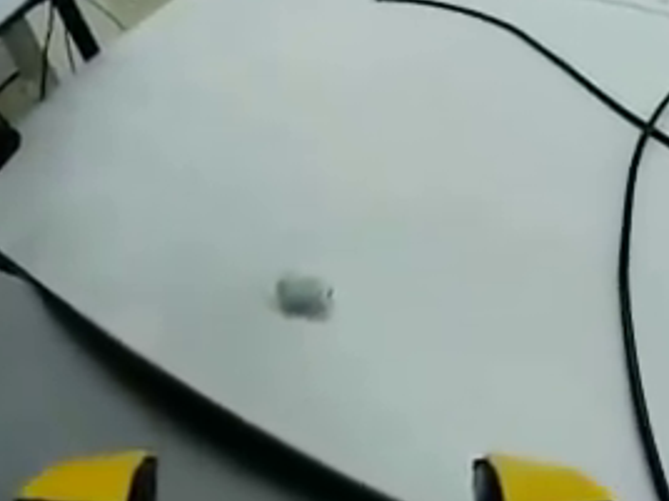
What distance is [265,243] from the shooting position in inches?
14.42

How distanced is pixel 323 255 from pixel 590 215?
18.3cm

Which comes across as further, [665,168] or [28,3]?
[28,3]

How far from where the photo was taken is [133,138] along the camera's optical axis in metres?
0.497

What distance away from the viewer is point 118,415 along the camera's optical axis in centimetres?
29.7

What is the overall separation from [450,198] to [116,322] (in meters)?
0.250

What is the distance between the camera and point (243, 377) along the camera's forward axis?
29.9cm

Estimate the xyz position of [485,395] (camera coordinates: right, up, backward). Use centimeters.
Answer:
(8.0, -7.7, -26.4)

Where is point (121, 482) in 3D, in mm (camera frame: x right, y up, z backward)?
(-43, -48, -94)

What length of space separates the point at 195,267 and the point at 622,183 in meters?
0.312

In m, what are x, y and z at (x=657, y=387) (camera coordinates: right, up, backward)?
(0.175, -0.076, -0.240)

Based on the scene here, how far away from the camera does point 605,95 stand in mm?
394

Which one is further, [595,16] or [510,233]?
[595,16]

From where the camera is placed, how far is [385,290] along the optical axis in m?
0.320

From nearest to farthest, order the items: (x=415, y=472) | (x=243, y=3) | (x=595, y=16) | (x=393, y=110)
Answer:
(x=415, y=472), (x=393, y=110), (x=595, y=16), (x=243, y=3)

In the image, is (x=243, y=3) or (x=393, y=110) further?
(x=243, y=3)

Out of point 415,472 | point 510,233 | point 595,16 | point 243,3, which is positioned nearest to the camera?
point 415,472

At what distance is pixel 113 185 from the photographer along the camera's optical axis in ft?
1.486

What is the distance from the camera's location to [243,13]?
646mm

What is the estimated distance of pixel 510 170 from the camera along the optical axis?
36.4 centimetres

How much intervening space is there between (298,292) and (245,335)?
0.042m

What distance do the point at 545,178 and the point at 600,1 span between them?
324 millimetres

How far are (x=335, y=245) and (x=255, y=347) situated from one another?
0.088 meters
